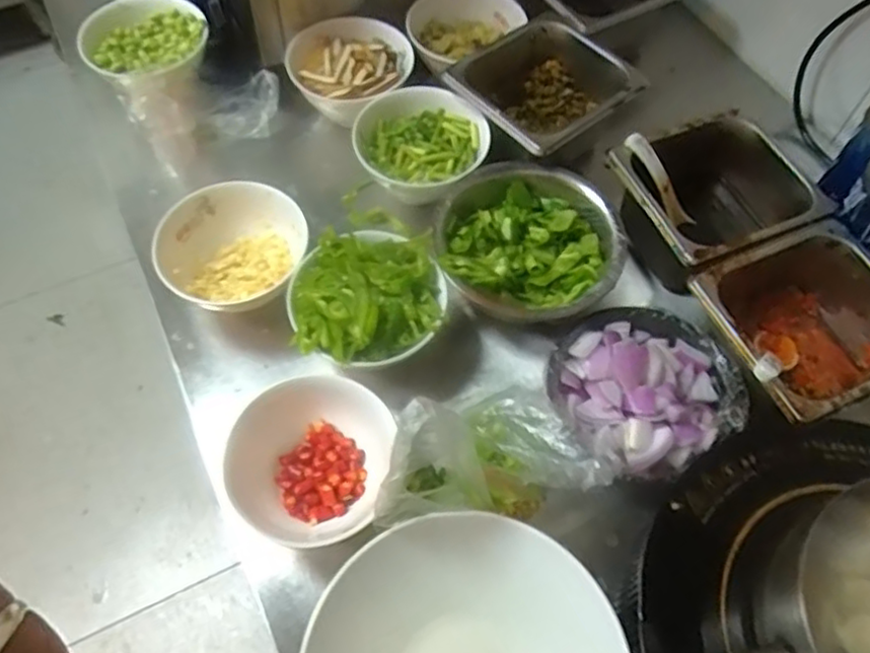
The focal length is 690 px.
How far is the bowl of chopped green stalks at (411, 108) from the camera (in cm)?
76.3
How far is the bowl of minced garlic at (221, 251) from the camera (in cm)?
69.6
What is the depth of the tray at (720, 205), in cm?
73.2
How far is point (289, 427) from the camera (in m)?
0.562
